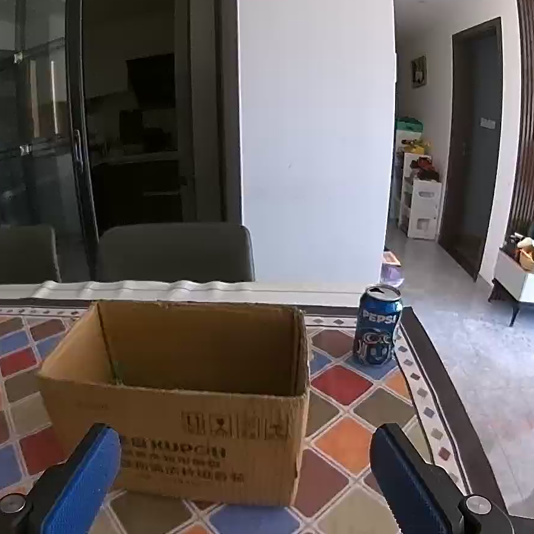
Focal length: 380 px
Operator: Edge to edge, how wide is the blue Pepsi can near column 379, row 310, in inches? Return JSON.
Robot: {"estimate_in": 2}
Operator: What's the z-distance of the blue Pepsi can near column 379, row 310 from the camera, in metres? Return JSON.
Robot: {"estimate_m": 0.48}
